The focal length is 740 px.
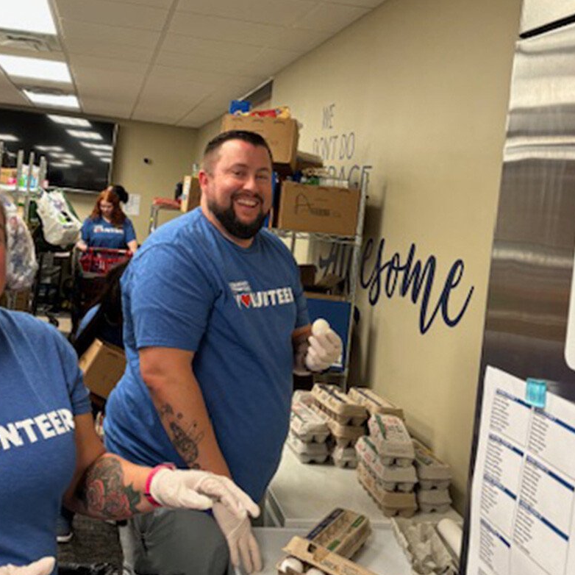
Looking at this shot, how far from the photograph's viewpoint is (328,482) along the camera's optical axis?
2.56 m

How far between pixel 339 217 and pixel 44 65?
4.41 meters

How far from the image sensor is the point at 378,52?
3884 millimetres

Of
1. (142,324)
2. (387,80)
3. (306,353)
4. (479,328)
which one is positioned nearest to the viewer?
(142,324)

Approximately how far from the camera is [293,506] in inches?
88.9

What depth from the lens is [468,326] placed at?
2.69 metres

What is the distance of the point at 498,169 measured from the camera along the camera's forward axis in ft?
8.48

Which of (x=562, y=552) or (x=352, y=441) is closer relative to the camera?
(x=562, y=552)

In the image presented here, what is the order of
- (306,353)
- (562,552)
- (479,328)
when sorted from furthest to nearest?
1. (479,328)
2. (306,353)
3. (562,552)

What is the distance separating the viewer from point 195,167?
8.95 metres

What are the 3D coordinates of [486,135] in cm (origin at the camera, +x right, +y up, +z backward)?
(72, 55, -269)

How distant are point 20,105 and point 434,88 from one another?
8753 millimetres

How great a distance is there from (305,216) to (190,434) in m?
1.95

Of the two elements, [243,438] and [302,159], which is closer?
[243,438]

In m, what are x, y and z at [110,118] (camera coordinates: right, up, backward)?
(-2.61, 2.49, -10.88)

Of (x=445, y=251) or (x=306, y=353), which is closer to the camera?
(x=306, y=353)

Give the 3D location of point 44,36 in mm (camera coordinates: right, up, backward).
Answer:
(-1769, 1827, -5362)

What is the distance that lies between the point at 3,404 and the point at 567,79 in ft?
3.40

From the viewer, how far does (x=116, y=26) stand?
4.91 metres

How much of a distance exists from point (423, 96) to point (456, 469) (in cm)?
163

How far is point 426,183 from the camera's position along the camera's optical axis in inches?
124

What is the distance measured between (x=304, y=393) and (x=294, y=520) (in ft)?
3.63

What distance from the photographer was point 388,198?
3.53 m
